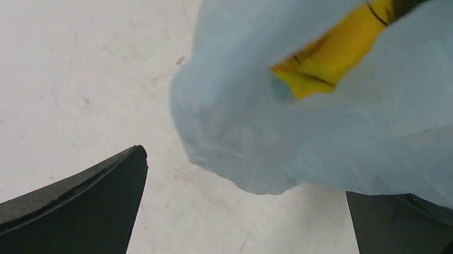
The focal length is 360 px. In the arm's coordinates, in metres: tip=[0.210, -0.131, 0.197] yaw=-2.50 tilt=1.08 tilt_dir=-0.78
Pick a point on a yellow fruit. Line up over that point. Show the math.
Yellow fruit: pixel (342, 50)
Where the gripper would land: (310, 165)
Offset right in the image ≈ 0.035 m
Offset up in the image ≈ 0.079 m
Image right, in the arm's axes = (cos(yaw), sin(yaw)) = (cos(-2.50), sin(-2.50)) = (-0.801, -0.598)
Image up, in the arm's axes = (-sin(yaw), cos(yaw)) = (0.598, -0.801)
Move = offset right * image right + offset up * image up = 0.035 * (-0.801, -0.598) + 0.079 * (0.598, -0.801) = (0.019, -0.084) m
New position = tip + move = (0.210, -0.131) + (0.019, -0.084) = (0.229, -0.215) m
Distance to move = sqrt(0.019^2 + (-0.084)^2) = 0.086 m
Already lined up (within 0.02 m)? 0.086 >= 0.02, so no
